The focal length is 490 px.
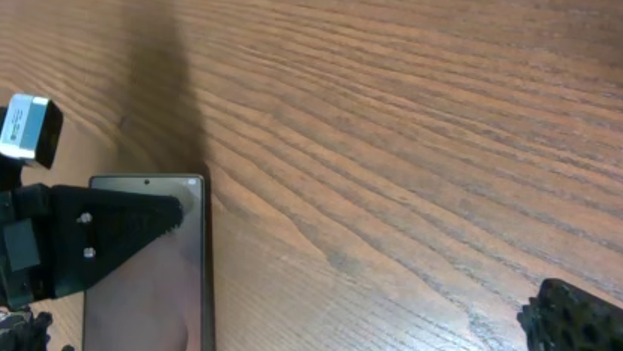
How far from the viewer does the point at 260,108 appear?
1.024ft

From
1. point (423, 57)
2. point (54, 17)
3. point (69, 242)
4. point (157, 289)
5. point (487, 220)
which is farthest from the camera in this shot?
point (54, 17)

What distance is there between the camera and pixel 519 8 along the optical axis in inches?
8.99

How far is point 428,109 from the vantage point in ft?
0.817

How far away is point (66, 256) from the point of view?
0.282 meters

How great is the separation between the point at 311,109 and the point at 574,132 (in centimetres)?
13.7

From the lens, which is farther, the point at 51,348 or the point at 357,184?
the point at 51,348

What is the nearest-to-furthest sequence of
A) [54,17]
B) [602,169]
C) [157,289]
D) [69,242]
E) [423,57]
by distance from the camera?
1. [602,169]
2. [423,57]
3. [69,242]
4. [157,289]
5. [54,17]

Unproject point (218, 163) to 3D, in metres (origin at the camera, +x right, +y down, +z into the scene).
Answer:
(-0.064, -0.008, 0.330)

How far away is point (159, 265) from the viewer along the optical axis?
315 millimetres

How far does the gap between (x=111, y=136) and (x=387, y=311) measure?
28.0 cm

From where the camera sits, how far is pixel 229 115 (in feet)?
1.074

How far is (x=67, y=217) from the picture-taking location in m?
0.285

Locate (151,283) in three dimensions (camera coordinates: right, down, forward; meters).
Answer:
(-0.105, 0.071, 0.312)

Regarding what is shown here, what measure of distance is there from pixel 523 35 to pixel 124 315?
0.911 feet

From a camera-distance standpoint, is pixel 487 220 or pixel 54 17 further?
pixel 54 17

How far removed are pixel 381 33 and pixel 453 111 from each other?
61mm

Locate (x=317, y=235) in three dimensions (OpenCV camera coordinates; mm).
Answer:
(3, 34, 280)

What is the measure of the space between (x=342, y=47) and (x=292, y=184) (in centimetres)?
8.6

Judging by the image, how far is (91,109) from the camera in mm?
426

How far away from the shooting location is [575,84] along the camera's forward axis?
0.701 feet

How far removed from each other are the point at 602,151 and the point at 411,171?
82 mm

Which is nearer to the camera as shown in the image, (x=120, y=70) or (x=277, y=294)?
(x=277, y=294)
